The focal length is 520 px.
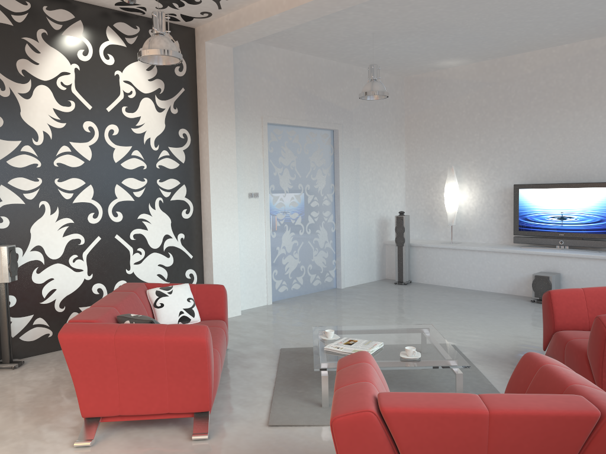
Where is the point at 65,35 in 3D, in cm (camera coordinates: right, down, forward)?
(-235, -190, 521)

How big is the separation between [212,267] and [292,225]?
1.67m

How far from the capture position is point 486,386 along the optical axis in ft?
13.3

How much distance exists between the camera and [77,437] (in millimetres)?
3354

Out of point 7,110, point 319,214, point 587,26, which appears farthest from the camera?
point 319,214

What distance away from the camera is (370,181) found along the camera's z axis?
866 cm

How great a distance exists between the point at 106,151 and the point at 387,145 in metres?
4.96

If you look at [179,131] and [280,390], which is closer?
[280,390]

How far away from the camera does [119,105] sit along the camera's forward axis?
5.62 metres

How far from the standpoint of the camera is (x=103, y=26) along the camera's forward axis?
547cm

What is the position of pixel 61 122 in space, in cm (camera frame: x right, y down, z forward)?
(-239, -103, 520)

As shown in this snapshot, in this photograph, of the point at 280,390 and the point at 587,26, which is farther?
the point at 587,26

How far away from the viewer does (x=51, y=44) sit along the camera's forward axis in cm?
511

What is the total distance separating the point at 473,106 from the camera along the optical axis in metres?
8.35

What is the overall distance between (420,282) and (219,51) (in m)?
4.78

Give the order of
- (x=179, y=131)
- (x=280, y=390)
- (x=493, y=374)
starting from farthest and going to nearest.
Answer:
(x=179, y=131), (x=493, y=374), (x=280, y=390)

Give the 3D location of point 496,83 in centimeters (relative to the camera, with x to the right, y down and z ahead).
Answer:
(297, -221, 805)

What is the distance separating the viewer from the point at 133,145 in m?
5.74

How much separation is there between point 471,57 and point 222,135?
4.12 metres

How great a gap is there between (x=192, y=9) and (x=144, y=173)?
1.84 meters

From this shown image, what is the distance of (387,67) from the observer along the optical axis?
8.43 m

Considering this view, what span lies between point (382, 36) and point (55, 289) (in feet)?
16.0

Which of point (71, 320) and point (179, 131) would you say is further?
point (179, 131)
